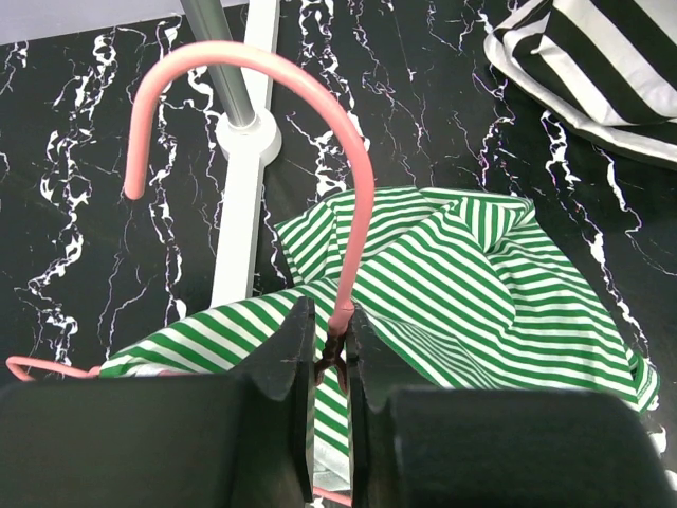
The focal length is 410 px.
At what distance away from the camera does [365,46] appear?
433 millimetres

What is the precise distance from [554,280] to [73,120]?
1.588ft

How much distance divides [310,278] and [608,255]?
0.259 m

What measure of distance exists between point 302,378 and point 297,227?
0.289 metres

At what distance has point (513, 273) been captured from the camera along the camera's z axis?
1.071ft

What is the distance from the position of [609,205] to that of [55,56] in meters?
0.590

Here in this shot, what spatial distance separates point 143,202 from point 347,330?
1.109 ft

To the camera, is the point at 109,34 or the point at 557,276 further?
the point at 109,34

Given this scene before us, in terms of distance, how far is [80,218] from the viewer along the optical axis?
15.41 inches

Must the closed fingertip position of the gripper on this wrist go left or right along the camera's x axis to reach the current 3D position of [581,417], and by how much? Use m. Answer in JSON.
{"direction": "right", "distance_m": 0.021}

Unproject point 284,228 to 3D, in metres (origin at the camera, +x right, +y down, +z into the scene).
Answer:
(-0.051, -0.027, 0.374)

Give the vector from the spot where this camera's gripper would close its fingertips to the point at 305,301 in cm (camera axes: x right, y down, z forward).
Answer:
(-1.0, -0.4, -0.7)

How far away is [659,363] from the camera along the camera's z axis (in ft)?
1.073

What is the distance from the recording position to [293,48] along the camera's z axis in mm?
437

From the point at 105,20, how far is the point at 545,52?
1.513 feet

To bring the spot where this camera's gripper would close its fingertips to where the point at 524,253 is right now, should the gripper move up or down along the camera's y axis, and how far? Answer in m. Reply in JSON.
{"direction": "up", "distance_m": 0.023}

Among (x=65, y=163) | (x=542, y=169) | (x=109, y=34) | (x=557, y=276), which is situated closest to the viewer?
(x=557, y=276)

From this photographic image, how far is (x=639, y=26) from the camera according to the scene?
342 millimetres

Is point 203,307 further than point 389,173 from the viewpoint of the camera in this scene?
No

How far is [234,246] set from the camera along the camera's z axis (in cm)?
35.3

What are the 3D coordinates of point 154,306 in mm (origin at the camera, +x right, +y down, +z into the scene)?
(-163, 43, 363)

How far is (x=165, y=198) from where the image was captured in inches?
15.46

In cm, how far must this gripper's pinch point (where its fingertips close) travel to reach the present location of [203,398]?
11.4

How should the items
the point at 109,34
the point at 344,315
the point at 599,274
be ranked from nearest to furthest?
the point at 344,315, the point at 599,274, the point at 109,34

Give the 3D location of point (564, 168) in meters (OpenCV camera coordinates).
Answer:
(0.209, -0.083, 0.381)

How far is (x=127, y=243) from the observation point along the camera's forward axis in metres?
0.381

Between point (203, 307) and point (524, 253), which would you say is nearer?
point (524, 253)
